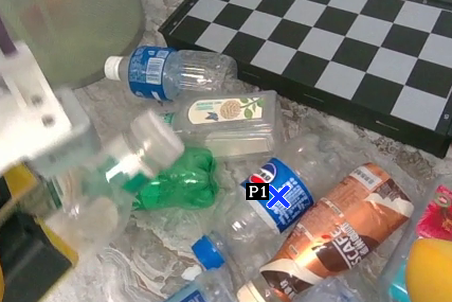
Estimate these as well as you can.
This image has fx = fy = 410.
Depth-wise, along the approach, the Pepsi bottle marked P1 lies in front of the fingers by 0.223m.
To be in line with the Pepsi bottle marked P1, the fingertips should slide 0.069m right.
